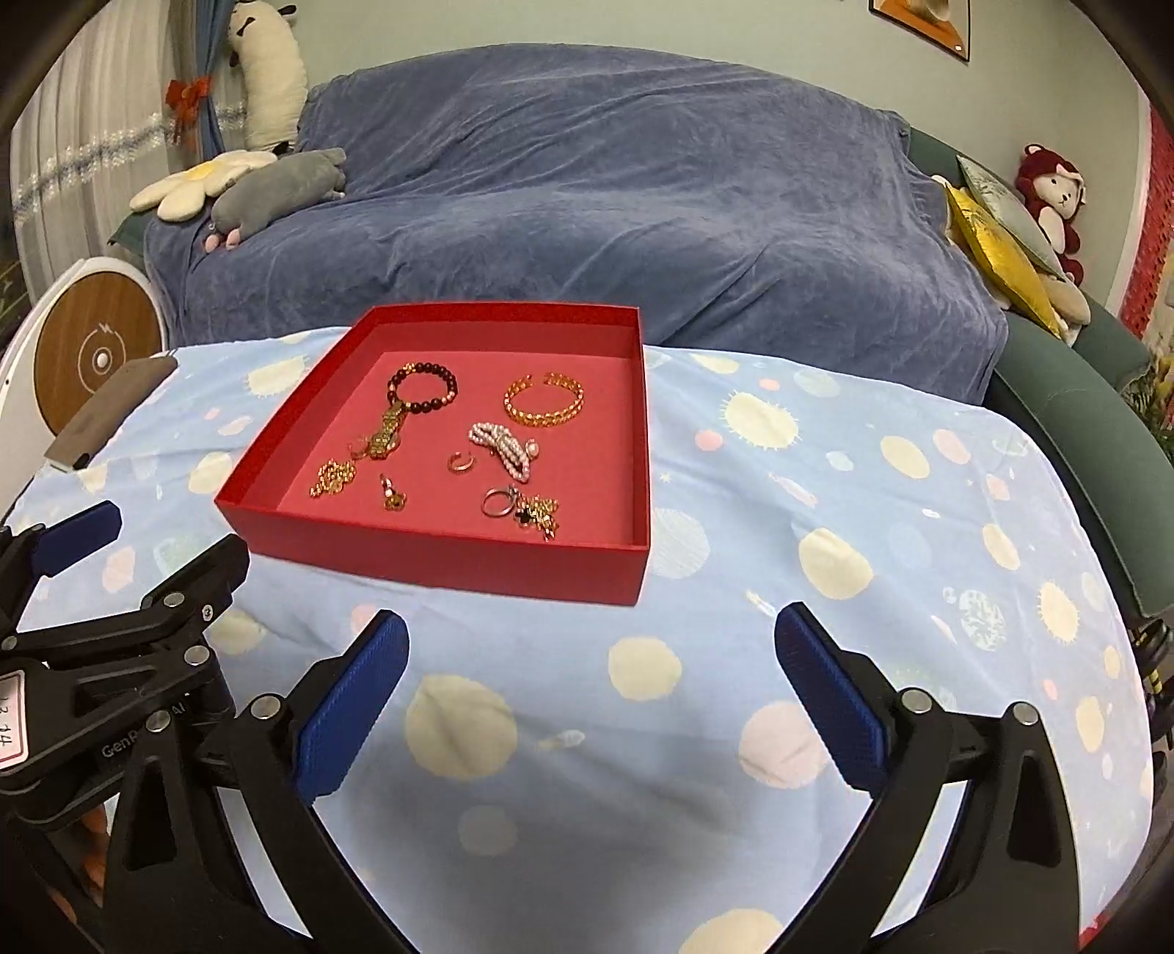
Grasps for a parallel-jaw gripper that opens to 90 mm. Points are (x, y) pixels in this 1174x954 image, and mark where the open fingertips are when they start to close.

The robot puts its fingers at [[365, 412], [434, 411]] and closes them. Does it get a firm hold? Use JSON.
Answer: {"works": true}

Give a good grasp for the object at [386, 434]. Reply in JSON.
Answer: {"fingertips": [[372, 423], [411, 428]]}

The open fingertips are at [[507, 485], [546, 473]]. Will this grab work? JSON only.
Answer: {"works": true}

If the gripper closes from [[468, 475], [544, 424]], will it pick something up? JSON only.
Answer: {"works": true}

